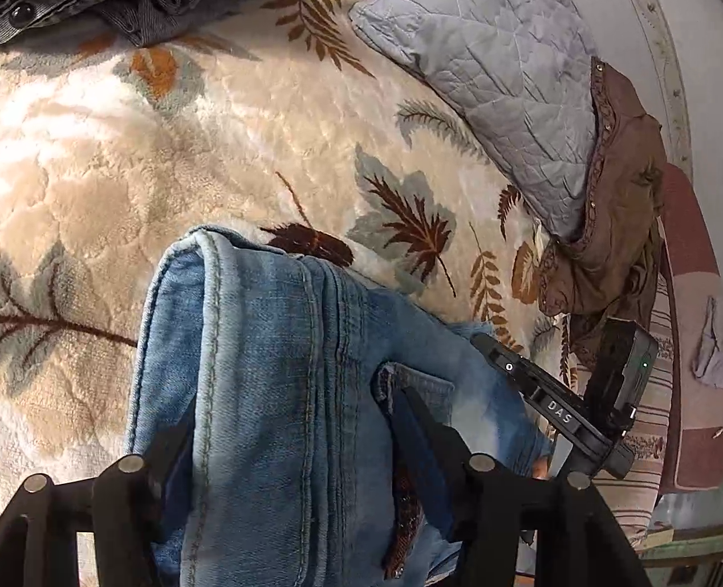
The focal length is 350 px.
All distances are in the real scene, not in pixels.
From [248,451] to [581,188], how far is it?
0.603 metres

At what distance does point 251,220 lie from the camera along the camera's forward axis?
6.82 inches

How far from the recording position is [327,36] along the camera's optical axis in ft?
0.867

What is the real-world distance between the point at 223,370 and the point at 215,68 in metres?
0.188

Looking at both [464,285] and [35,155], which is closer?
[35,155]

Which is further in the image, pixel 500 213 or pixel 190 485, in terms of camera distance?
pixel 500 213

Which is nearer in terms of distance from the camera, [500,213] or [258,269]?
[258,269]

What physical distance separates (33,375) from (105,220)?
0.069 metres

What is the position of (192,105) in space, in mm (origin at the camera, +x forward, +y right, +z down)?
(154, -87, -103)

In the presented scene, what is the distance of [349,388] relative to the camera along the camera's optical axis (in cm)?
12.7

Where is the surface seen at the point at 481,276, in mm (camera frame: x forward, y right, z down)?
(391, 140, -20)

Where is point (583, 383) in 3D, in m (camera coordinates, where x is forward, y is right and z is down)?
(0.696, 0.535, 0.202)

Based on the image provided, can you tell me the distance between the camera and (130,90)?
0.120 metres

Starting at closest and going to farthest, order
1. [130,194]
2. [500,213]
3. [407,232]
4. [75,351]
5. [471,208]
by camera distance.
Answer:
[75,351], [130,194], [407,232], [471,208], [500,213]

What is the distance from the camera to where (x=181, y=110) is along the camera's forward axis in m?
0.145

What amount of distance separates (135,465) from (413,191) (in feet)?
0.970

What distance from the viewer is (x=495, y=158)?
0.484 meters

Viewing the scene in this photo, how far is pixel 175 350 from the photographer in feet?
0.381

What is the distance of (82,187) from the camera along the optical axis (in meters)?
0.102

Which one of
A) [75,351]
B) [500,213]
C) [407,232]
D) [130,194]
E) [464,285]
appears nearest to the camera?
[75,351]

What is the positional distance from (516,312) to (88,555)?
0.519 meters

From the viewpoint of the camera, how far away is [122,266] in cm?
11.7

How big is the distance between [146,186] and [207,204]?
3.4cm
